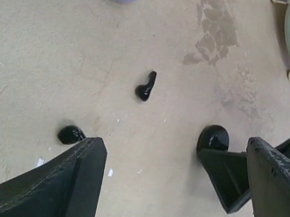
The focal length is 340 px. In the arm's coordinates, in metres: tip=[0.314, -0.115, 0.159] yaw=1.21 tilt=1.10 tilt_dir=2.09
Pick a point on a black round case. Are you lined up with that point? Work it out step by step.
Black round case: at (213, 138)
Where the gripper would land, going straight down: (15, 113)
Offset right in the picture: about 0.224 m
Offset up in the picture: about -0.055 m
Picture right, in the arm's axes = (cos(yaw), sin(yaw)) = (cos(1.21), sin(1.21)) = (0.353, 0.936)
Picture up, in the arm's axes = (-sin(yaw), cos(yaw)) = (-0.936, 0.353)
Move = offset right * picture right + offset up * picture up = 0.224 * (0.353, 0.936) + (-0.055) * (-0.936, 0.353) = (0.131, 0.190) m
Goal = tip + move = (0.314, -0.115) + (0.131, 0.190) = (0.445, 0.075) m
Distance to move = sqrt(0.131^2 + 0.190^2) = 0.231 m
Lined up (within 0.02 m)? 0.231 >= 0.02, so no
